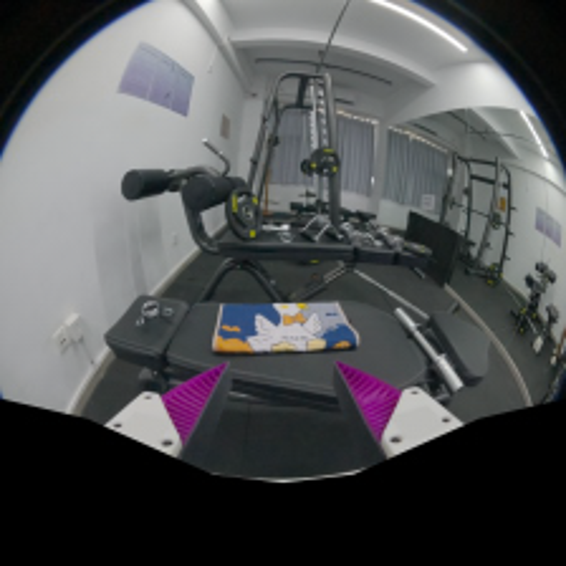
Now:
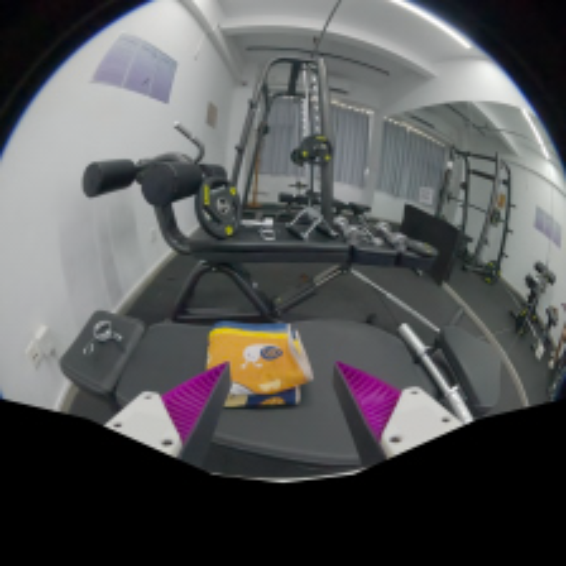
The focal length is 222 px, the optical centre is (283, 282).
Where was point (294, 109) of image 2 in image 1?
[302, 121]
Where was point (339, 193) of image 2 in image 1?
[347, 201]
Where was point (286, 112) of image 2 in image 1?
[295, 123]
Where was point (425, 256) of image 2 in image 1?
[421, 256]
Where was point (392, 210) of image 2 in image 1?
[398, 218]
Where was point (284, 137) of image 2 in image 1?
[293, 148]
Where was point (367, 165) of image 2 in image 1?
[373, 174]
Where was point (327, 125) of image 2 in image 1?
[334, 137]
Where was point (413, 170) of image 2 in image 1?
[417, 178]
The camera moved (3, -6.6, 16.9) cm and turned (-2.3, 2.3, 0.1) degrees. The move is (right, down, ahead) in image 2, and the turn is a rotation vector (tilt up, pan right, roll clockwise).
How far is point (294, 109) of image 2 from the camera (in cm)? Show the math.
In image 1: (302, 121)
Lens distortion: too large to triangulate
Estimated depth ≈ 346.5 cm
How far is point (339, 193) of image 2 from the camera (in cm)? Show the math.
In image 1: (347, 201)
Lens distortion: too large to triangulate
Estimated depth ≈ 454.3 cm
